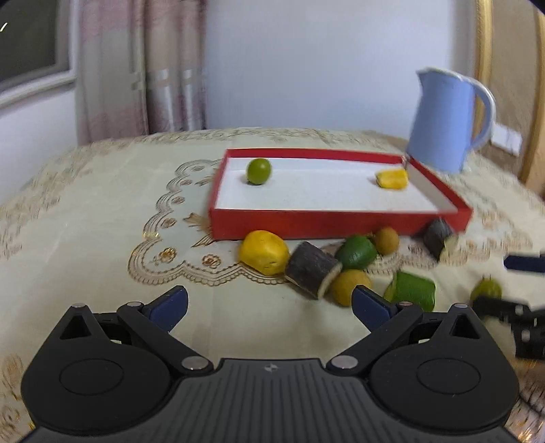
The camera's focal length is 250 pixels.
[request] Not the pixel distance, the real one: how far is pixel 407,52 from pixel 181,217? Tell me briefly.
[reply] Roughly 44.4 inches in a straight line.
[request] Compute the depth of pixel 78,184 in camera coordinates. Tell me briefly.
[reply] Close to 13.8 inches.
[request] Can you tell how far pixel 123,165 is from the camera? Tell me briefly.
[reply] Roughly 16.2 inches from the viewpoint.
